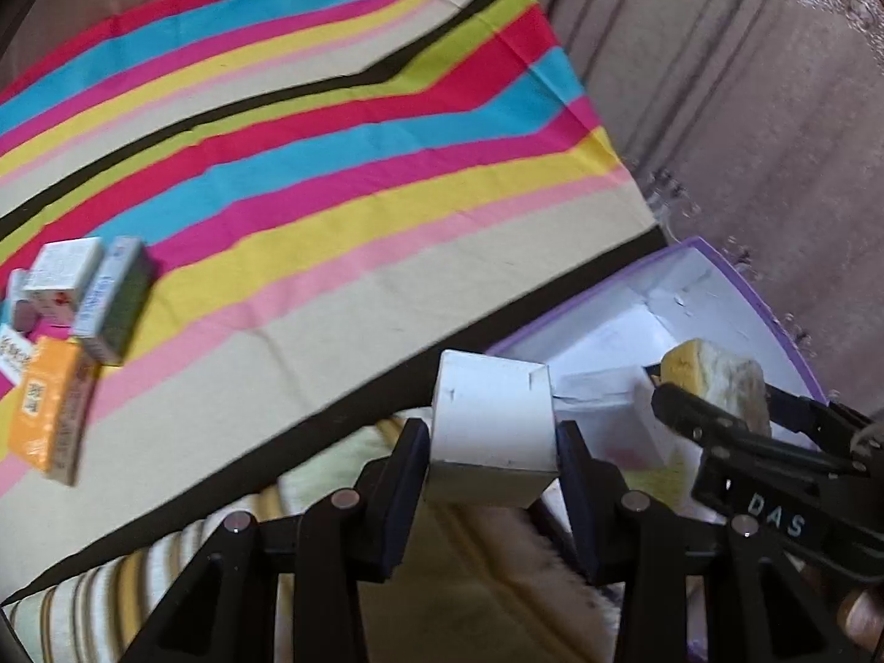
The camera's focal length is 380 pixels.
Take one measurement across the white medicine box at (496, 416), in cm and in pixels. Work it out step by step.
True size ≈ 5.1 cm
Edges: (489, 504), (502, 358)
Apparent size = sqrt((502 - 489)^2 + (504 - 358)^2) = 147 px
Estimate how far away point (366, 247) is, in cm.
22.6
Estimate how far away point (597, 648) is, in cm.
10.3
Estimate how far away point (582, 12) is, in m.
0.466
